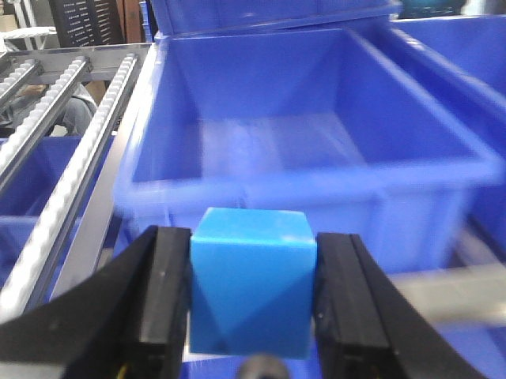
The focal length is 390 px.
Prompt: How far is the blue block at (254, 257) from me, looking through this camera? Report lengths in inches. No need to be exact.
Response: 4in

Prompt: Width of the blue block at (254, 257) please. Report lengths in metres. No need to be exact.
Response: 0.03m

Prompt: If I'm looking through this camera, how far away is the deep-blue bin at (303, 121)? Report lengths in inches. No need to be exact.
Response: 30in

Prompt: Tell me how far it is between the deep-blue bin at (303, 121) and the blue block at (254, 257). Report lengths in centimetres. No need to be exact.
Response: 69cm

